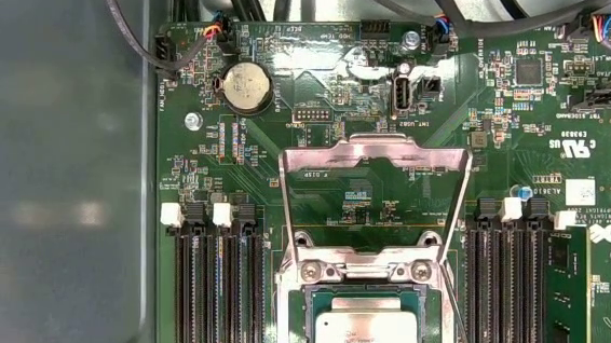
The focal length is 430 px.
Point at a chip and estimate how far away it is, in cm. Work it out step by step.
Location: (529, 68)
Opposite edges: (515, 72), (542, 72)
Size in the image = 542 - 515 = 27 px
Actual size ≈ 1.2 cm
Depth = focal length × actual size / size in the image = 430 × 1.2 / 27 = 19.1 cm
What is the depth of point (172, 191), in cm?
18.5
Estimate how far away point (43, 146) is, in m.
0.12
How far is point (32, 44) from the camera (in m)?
0.12
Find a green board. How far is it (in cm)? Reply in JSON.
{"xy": [507, 105], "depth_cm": 18.6}
